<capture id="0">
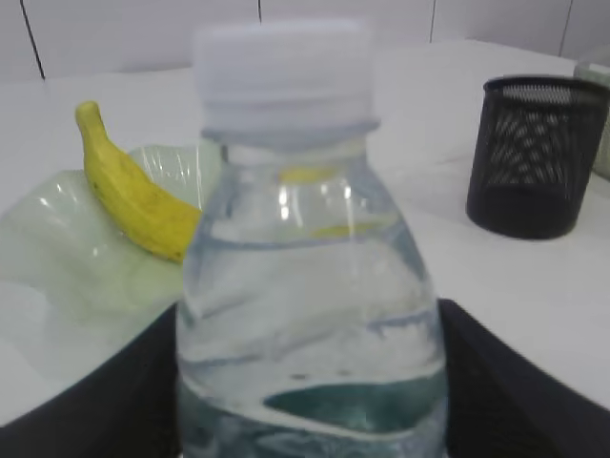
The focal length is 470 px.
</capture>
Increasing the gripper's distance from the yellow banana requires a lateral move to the right.
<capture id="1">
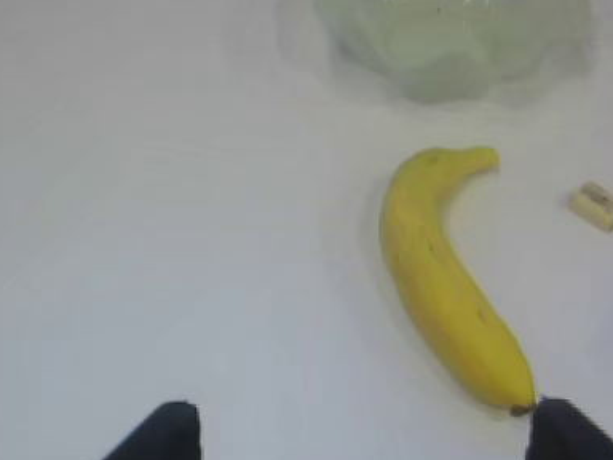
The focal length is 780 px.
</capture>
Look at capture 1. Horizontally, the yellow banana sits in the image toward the right.
